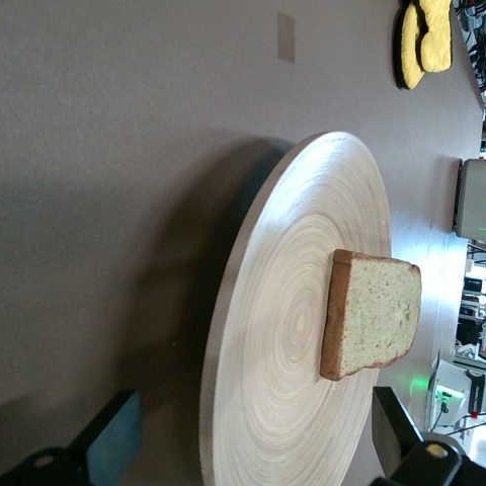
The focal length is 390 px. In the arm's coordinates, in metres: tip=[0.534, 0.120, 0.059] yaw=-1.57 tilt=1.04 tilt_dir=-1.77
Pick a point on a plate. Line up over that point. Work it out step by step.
Plate: pixel (260, 385)
Spot straight below the gripper: (216, 380)
Offset right in the picture ~ 0.074 m
Offset up in the picture ~ -0.056 m
Picture right, in the arm's axes = (cos(yaw), sin(yaw)) = (cos(-1.57), sin(-1.57)) = (0.001, -1.000)
Picture up, in the arm's axes = (-sin(yaw), cos(yaw)) = (1.000, 0.001)
Move = offset right * picture right + offset up * picture up = 0.074 * (0.001, -1.000) + (-0.056) * (1.000, 0.001) = (-0.056, -0.074) m
Goal = tip + move = (0.534, 0.120) + (-0.056, -0.074) = (0.478, 0.046) m
Length of the move = sqrt((-0.056)**2 + (-0.074)**2) = 0.093 m
Already lined up (within 0.02 m)? 0.093 >= 0.02, so no
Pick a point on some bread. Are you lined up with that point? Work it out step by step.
Bread: pixel (371, 324)
Spot straight below the gripper: (216, 380)
Offset right in the picture ~ 0.224 m
Offset up in the picture ~ -0.070 m (measured parallel to the ground, though from here the point appears above the landing spot)
Picture right, in the arm's axes = (cos(yaw), sin(yaw)) = (cos(-1.57), sin(-1.57)) = (0.001, -1.000)
Picture up, in the arm's axes = (-sin(yaw), cos(yaw)) = (1.000, 0.001)
Move = offset right * picture right + offset up * picture up = 0.224 * (0.001, -1.000) + (-0.070) * (1.000, 0.001) = (-0.070, -0.224) m
Goal = tip + move = (0.534, 0.120) + (-0.070, -0.224) = (0.464, -0.104) m
Length of the move = sqrt((-0.070)**2 + (-0.224)**2) = 0.235 m
Lined up (within 0.02 m)? 0.235 >= 0.02, so no
